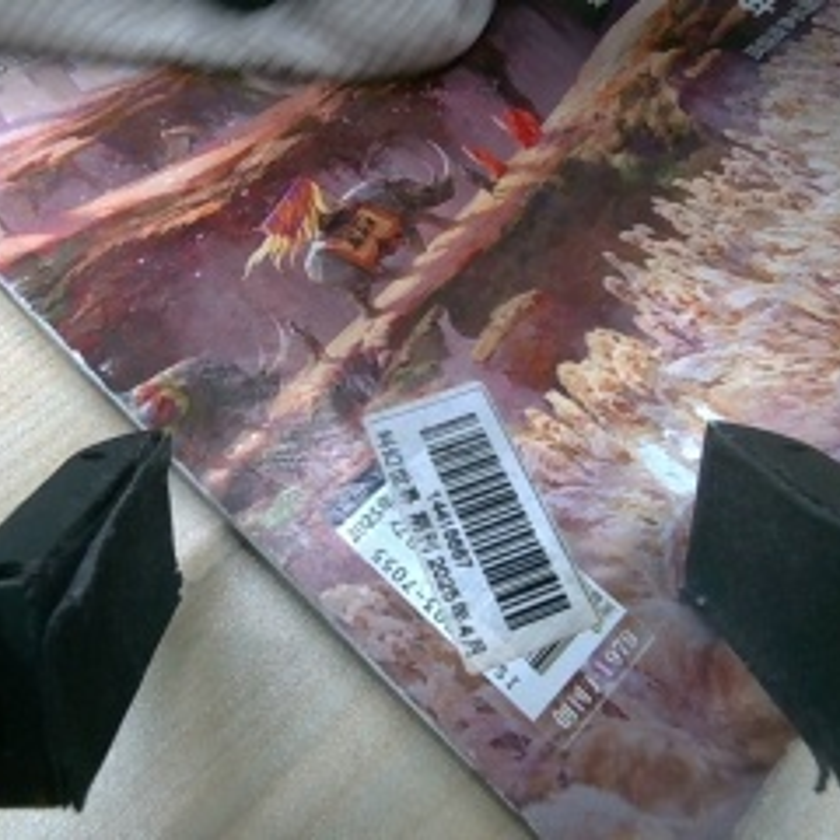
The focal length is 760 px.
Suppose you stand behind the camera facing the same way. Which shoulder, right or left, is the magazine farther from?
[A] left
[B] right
[A] left
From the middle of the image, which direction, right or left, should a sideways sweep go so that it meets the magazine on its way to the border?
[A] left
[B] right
[B] right
